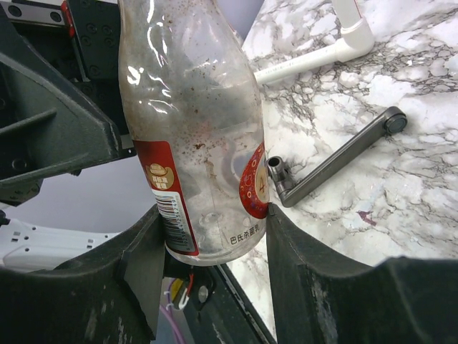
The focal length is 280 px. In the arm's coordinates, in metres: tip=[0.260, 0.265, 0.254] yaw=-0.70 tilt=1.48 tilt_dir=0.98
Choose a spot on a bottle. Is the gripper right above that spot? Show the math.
Bottle: at (188, 86)
Going straight down, the gripper lands at: (220, 210)
Error right in the picture ≈ 0.048 m (as if seen from straight overhead; perspective puts the point's pixel left of the landing spot)
Error up in the picture ≈ 0.017 m
Picture right, in the arm's axes = (cos(yaw), sin(yaw)) = (cos(-0.70), sin(-0.70)) = (0.765, -0.644)
Picture up, in the arm's axes = (-sin(yaw), cos(yaw)) = (0.644, 0.765)
Move = error right × picture right + error up × picture up = 0.048 × (0.765, -0.644) + 0.017 × (0.644, 0.765) = (0.048, -0.018) m
New position = tip + move = (0.260, 0.265) + (0.048, -0.018) = (0.308, 0.247) m
Length of the move = √(0.048² + (-0.018)²) = 0.051 m
Lined up (within 0.02 m)? 0.051 ≥ 0.02, so no
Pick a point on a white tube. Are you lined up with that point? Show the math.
White tube: at (323, 56)
Going straight down, the gripper lands at: (220, 210)
Error right in the picture ≈ -0.005 m (as if seen from straight overhead; perspective puts the point's pixel right of the landing spot)
Error up in the picture ≈ 0.313 m
Picture right, in the arm's axes = (cos(yaw), sin(yaw)) = (cos(-0.70), sin(-0.70)) = (0.765, -0.644)
Picture up, in the arm's axes = (-sin(yaw), cos(yaw)) = (0.644, 0.765)
Move = error right × picture right + error up × picture up = -0.005 × (0.765, -0.644) + 0.313 × (0.644, 0.765) = (0.198, 0.243) m
New position = tip + move = (0.260, 0.265) + (0.198, 0.243) = (0.458, 0.508) m
Length of the move = √(0.198² + 0.243²) = 0.313 m
Lined up (within 0.02 m)? 0.313 ≥ 0.02, so no
